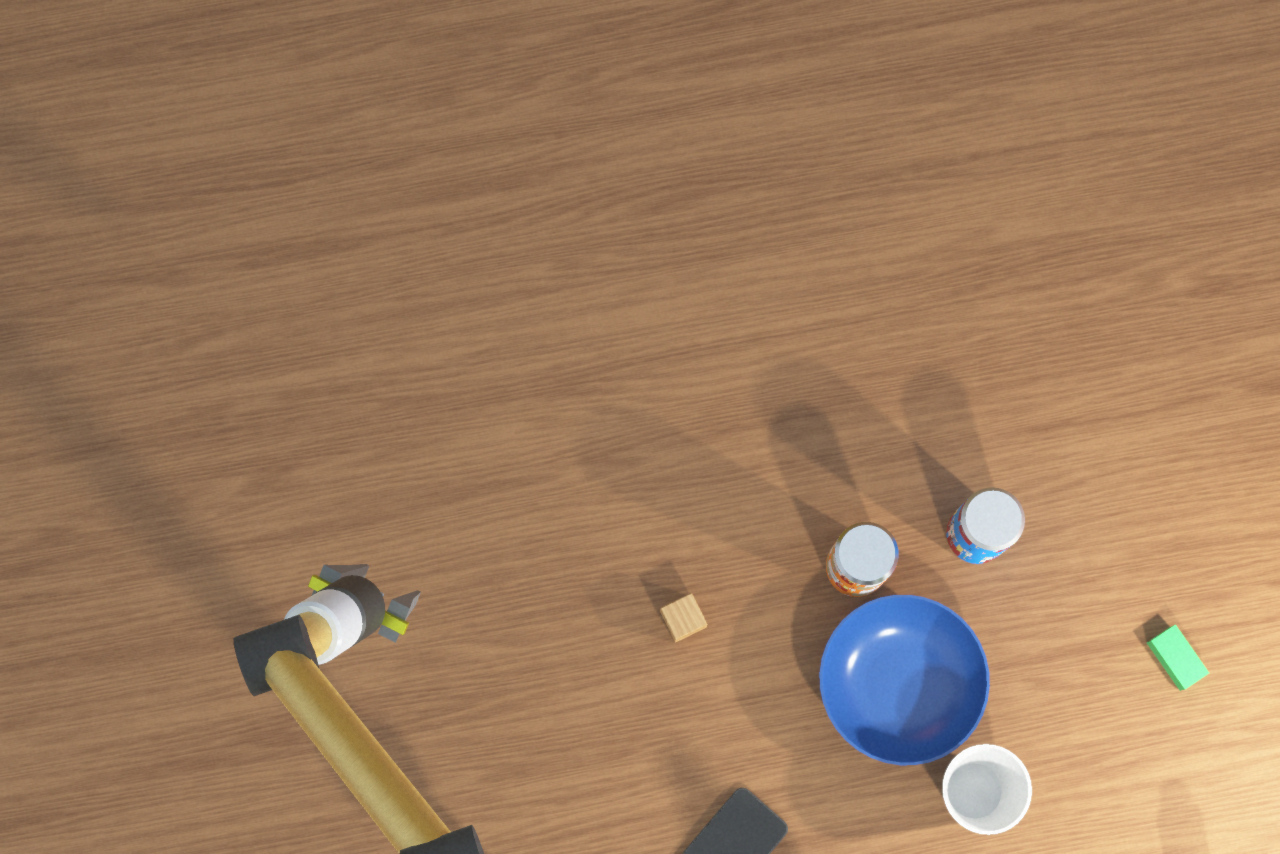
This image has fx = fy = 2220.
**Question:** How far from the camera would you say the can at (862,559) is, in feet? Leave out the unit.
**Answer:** 7.5

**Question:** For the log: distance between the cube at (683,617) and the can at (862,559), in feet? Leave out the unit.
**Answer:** 0.7

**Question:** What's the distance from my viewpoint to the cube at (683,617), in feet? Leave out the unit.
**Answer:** 7.7

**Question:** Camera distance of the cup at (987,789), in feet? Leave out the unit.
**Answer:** 7.7

